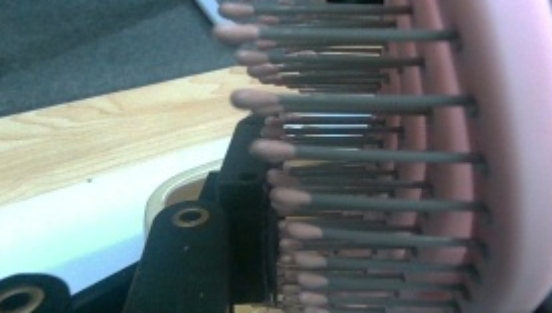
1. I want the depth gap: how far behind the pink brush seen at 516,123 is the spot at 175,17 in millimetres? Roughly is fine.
1487
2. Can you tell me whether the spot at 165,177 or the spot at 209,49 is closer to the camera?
spot at 165,177
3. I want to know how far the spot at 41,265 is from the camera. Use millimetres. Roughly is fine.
234
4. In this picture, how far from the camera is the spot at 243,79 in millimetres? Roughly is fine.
404
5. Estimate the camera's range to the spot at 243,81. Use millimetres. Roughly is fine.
402
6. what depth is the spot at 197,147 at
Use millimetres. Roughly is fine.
313
